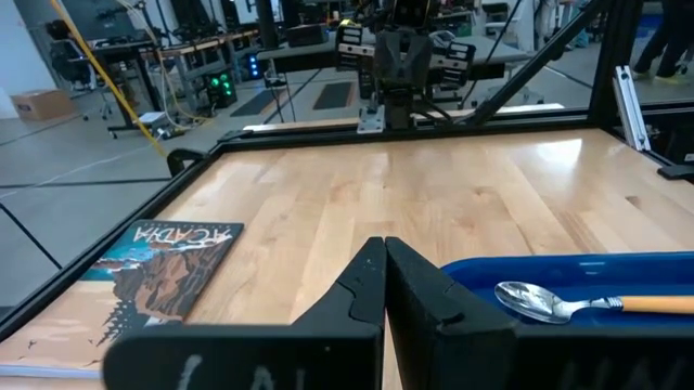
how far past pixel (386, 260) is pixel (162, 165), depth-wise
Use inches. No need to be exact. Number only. 124
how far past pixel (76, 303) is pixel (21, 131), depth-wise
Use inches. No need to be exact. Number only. 183
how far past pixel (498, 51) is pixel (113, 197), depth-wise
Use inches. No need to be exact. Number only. 67
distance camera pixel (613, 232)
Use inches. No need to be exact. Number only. 15
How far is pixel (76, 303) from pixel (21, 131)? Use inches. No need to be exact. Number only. 257
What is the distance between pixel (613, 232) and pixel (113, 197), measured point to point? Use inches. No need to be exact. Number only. 125
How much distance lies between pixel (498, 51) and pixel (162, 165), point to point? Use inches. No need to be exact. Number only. 122
